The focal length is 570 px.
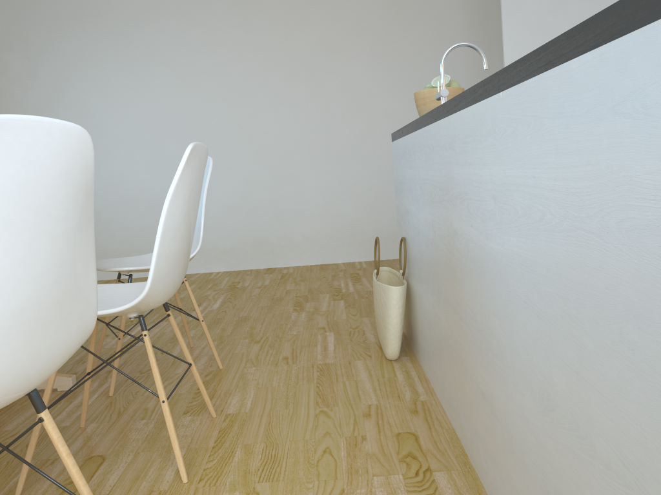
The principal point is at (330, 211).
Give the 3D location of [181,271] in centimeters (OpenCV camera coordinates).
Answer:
(-43, 18, 166)

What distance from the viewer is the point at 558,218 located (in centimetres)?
83

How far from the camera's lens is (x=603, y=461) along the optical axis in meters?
0.74

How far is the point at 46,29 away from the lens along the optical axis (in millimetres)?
4814

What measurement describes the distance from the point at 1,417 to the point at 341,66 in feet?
12.1

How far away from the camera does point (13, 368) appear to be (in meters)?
0.90

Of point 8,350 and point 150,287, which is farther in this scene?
point 150,287

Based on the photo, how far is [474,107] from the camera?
122 centimetres

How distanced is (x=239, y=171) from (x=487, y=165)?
392cm

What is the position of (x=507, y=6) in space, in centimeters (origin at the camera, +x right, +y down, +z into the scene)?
(109, -127, 352)

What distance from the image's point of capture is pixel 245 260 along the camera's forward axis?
4.96 metres

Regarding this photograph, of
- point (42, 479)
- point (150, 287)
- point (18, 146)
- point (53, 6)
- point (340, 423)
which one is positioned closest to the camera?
point (18, 146)

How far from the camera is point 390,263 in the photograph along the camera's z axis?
4.74m

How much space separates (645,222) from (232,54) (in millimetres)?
4605

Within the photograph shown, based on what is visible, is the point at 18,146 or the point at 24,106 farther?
the point at 24,106

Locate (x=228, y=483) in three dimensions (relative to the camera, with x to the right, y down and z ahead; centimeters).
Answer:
(-26, 71, 149)

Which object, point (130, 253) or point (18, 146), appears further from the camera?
point (130, 253)

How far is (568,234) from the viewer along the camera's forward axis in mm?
796

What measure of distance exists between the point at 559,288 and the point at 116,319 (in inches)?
123

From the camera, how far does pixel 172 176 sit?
4.91 meters

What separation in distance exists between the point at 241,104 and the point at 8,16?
6.81ft

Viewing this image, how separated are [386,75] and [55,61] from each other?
9.21 feet

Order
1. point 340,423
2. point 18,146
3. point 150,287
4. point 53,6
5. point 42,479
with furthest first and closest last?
point 53,6, point 340,423, point 42,479, point 150,287, point 18,146
